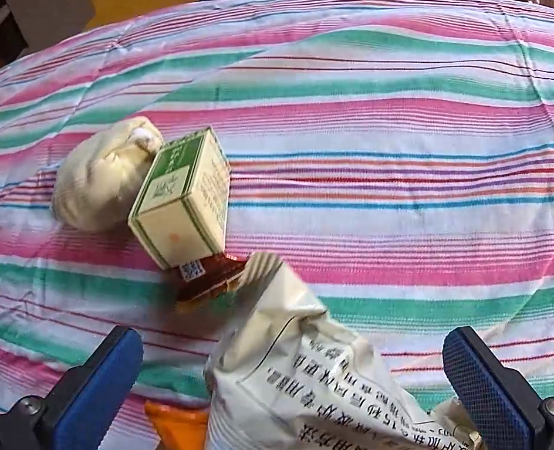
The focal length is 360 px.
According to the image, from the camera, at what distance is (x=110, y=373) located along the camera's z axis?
0.283 ft

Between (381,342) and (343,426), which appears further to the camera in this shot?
(381,342)

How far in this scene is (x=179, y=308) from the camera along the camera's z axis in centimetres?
15.9

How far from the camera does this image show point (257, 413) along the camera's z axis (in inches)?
3.46

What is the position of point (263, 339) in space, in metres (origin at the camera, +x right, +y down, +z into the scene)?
(-0.004, 0.034, 0.102)

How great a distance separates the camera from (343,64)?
21.6 cm

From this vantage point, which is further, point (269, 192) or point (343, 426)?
point (269, 192)

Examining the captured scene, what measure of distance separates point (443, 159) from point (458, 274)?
63 millimetres

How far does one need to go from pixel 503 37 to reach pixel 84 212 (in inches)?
11.90

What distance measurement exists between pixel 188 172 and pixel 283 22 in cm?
17.7

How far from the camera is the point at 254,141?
0.672 feet

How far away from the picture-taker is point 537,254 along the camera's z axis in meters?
0.138

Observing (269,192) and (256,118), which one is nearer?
(269,192)

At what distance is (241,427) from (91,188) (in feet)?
0.473

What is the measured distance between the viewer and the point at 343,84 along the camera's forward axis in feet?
0.685

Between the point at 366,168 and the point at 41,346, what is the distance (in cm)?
21.6

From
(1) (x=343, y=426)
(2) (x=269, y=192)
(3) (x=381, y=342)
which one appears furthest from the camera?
(2) (x=269, y=192)

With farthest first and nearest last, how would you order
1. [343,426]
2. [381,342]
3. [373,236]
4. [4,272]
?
1. [4,272]
2. [373,236]
3. [381,342]
4. [343,426]

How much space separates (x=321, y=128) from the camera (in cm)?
19.8

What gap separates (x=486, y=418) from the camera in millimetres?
72

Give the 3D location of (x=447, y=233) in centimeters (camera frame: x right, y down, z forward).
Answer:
(7.9, 0.4, 15.5)

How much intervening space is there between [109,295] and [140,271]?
0.024m

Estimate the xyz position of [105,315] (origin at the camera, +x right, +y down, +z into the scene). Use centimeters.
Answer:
(-9.4, 5.0, 17.8)
